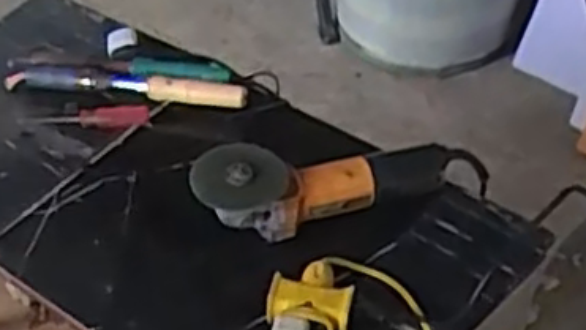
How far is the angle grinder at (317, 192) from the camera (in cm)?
104.6
